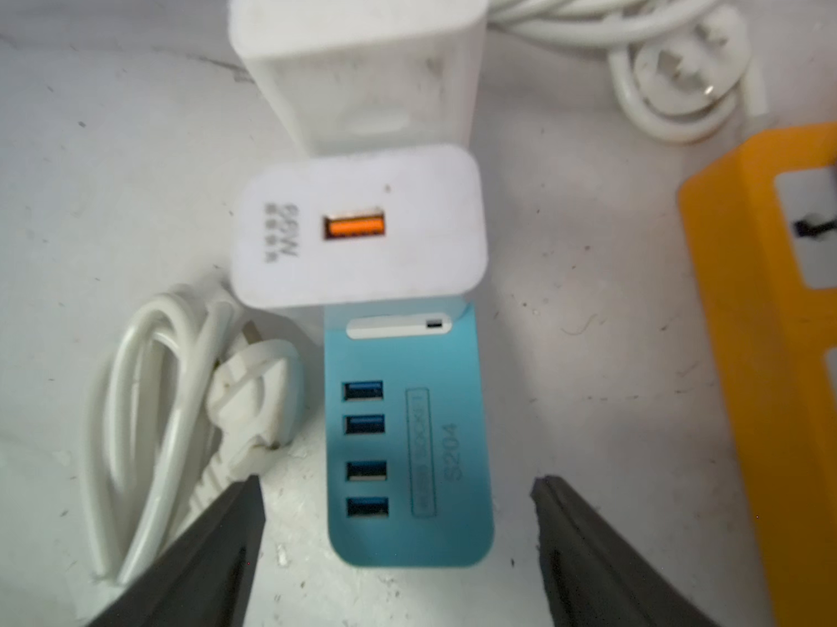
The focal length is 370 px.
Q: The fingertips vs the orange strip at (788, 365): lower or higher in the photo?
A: lower
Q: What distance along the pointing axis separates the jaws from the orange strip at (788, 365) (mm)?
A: 25
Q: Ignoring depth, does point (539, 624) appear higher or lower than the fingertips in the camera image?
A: lower
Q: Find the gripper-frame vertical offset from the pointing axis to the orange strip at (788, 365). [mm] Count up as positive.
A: 21
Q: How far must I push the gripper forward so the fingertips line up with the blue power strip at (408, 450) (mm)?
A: 17
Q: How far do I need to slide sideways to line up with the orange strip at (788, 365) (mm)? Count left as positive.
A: -113
